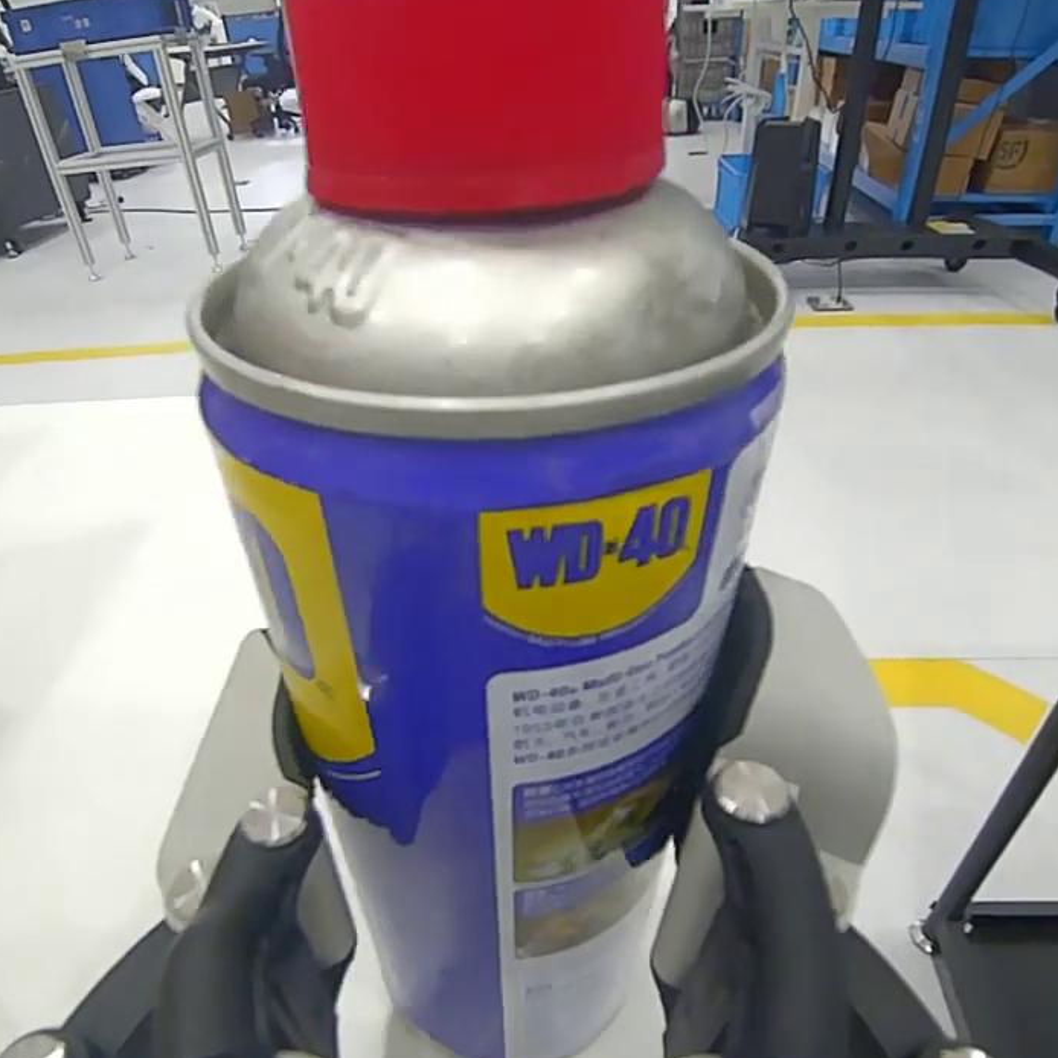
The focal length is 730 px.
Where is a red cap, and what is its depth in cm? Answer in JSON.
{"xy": [476, 28], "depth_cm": 5.7}
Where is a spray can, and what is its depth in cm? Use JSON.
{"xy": [490, 503], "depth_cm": 6.5}
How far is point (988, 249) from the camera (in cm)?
221.9
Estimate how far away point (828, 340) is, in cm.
201.0
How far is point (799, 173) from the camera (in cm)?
208.3
